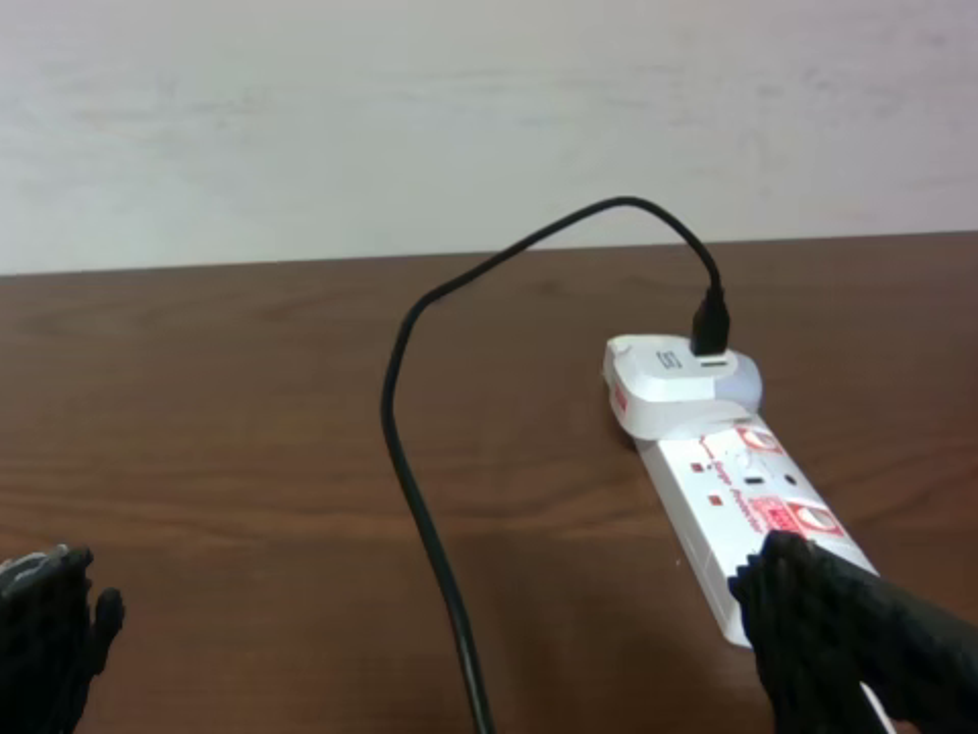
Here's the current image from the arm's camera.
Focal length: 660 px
[request] Is the gripper currently to the right of the white adapter at (683, 378), so that it must move left? True or false?
[reply] false
[request] Forward gap along the approach axis between gripper tips and the white adapter at (683, 378)?
[reply] 22.3 centimeters
